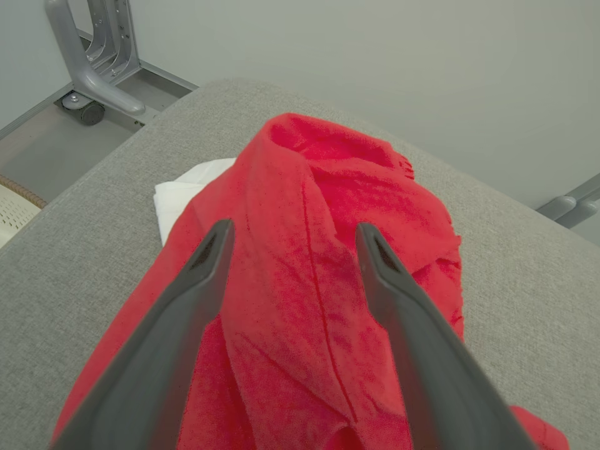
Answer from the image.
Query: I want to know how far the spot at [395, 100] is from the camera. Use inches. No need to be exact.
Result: 20
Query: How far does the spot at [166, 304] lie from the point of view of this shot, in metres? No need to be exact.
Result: 0.07
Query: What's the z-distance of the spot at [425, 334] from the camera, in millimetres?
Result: 68
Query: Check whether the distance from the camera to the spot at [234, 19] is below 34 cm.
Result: nope
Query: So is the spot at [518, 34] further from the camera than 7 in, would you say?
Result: yep
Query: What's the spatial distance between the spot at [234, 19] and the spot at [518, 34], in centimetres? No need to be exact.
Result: 41
